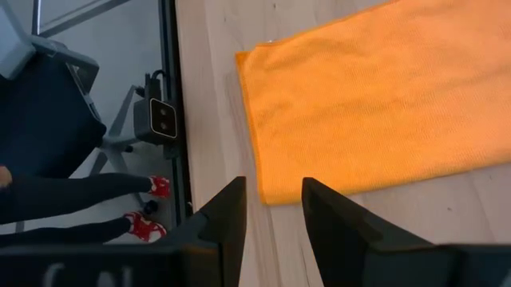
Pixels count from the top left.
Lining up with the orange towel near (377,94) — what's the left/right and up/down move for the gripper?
Right 0.114 metres; up 0.010 metres
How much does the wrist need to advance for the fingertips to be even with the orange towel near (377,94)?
Approximately 0.172 metres
